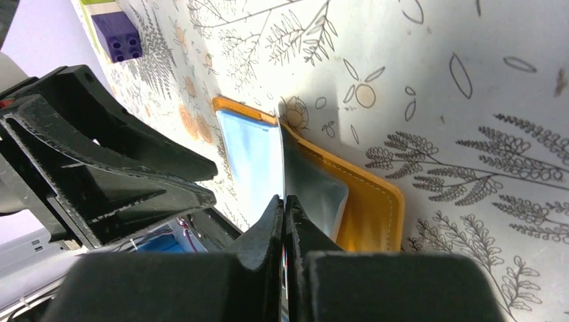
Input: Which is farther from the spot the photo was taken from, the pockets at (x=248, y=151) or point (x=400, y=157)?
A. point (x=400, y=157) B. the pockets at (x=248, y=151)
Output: B
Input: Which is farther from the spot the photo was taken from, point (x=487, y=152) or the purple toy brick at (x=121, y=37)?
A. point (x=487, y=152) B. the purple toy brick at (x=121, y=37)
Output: B
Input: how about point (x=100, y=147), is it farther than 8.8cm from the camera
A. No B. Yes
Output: B
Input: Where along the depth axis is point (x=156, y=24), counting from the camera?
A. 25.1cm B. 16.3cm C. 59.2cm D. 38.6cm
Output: A
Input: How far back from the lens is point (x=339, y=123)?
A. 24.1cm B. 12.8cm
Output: B
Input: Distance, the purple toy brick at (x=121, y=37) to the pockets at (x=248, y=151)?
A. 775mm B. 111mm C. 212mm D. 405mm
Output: C
